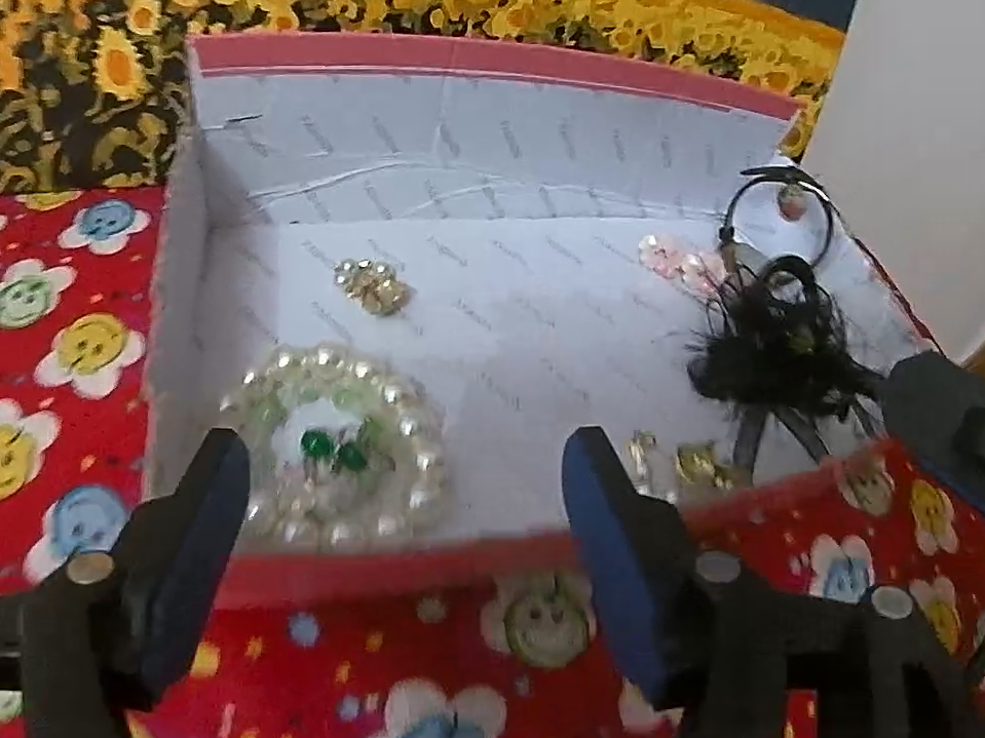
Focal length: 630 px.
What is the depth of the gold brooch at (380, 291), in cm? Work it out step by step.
True size ~ 2.9 cm
Opposite edges: (348, 259), (400, 311)
Size in the image = sqrt((400 - 348)**2 + (311 - 259)**2) = 74 px
Depth = focal length * true size / size in the image = 630 * 2.9 / 74 = 24.7 cm
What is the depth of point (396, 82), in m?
0.23
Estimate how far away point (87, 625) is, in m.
0.06
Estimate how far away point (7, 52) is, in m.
0.22
